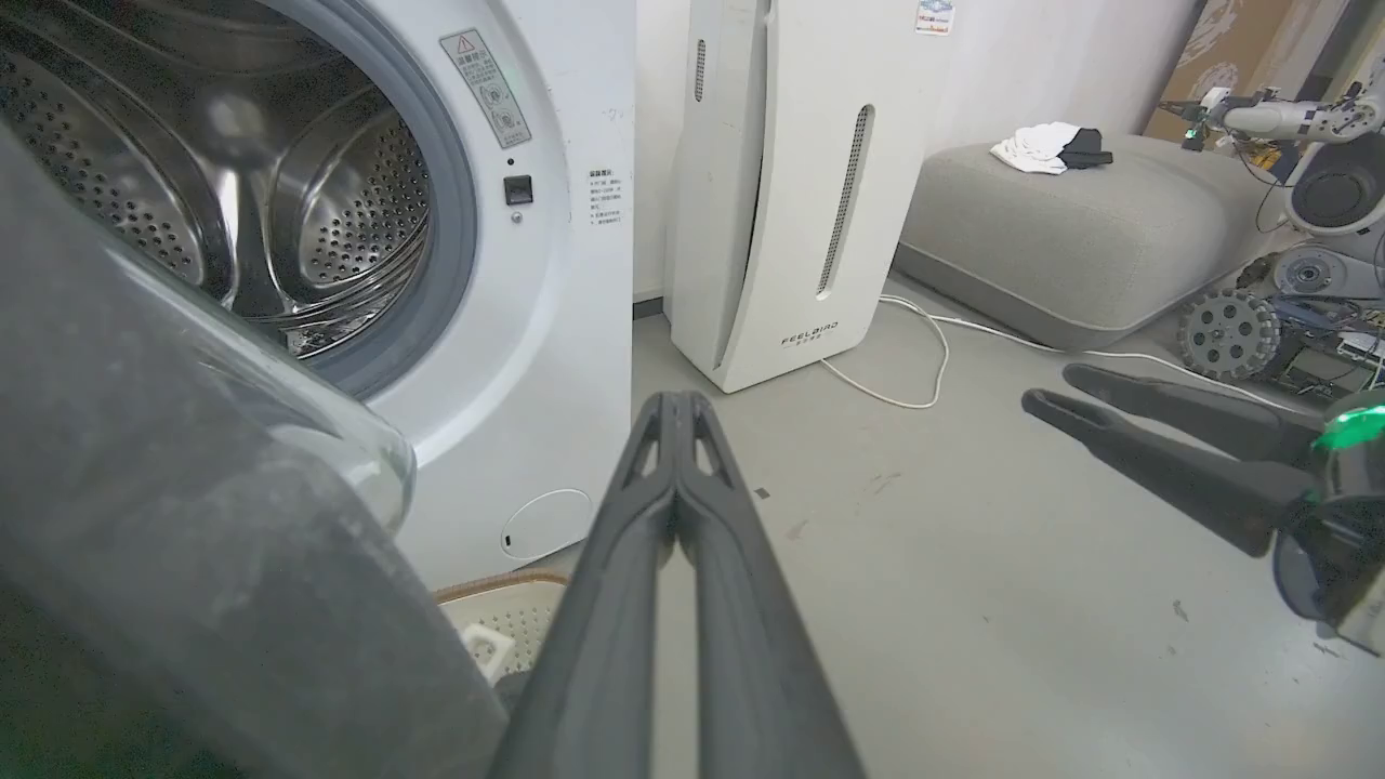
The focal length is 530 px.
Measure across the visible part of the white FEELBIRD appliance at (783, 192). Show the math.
Actual size ≈ 40.4 cm
Opposite edges: (675, 181), (908, 205)
Apparent size = √((908 − 675)² + (205 − 181)²) = 234 px
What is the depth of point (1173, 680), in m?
0.596
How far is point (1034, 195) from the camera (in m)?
1.073
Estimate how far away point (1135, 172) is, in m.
1.074
